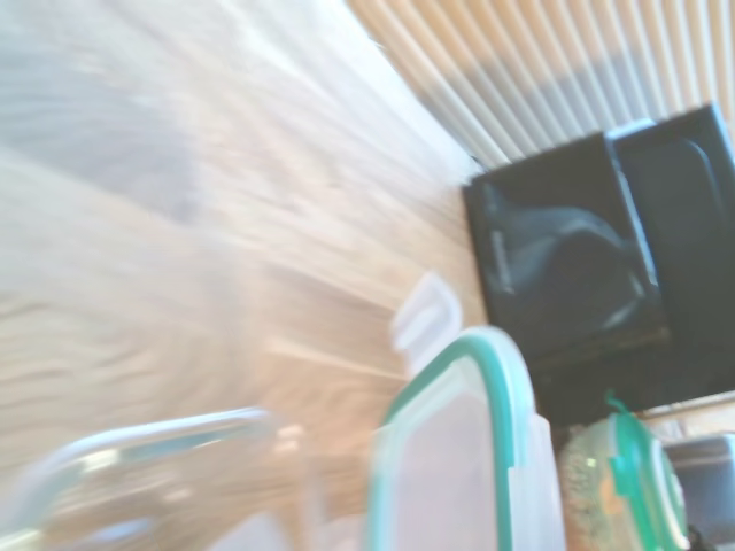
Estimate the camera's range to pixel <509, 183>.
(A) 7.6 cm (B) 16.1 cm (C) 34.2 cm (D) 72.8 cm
(D) 72.8 cm
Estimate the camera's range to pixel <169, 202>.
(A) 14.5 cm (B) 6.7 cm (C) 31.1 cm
(C) 31.1 cm
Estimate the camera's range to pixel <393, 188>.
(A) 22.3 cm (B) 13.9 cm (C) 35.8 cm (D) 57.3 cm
(D) 57.3 cm
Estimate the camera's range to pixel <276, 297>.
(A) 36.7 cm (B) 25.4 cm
(A) 36.7 cm
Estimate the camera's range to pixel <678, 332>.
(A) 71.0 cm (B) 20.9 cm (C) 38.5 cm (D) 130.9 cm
(A) 71.0 cm
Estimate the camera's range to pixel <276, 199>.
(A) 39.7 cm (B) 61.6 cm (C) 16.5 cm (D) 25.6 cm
(A) 39.7 cm
